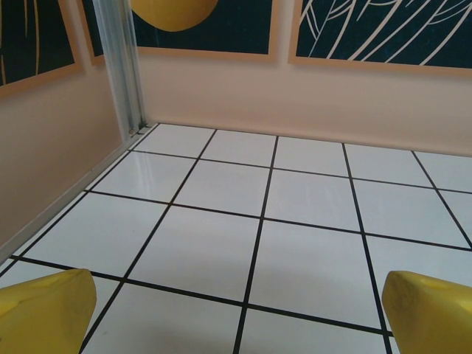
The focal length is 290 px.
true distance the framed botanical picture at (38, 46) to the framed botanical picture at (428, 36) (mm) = 494
